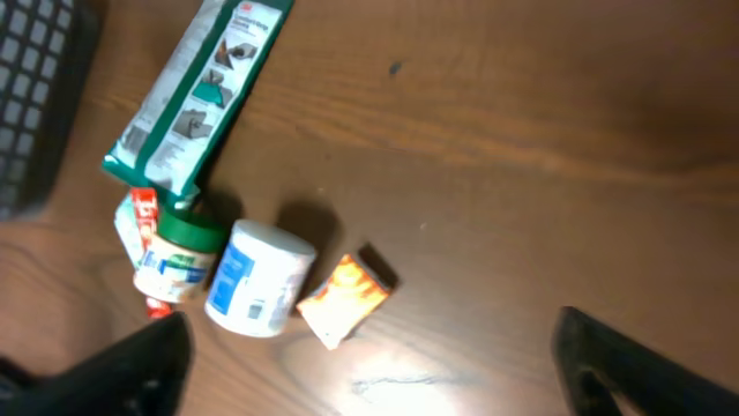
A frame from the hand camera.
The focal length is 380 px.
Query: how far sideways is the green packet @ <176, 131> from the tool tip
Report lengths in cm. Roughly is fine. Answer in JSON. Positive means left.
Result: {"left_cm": 22}
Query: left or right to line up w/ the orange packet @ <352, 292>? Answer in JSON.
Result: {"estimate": "left"}
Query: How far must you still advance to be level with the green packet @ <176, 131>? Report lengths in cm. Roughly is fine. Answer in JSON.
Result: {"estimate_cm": 35}
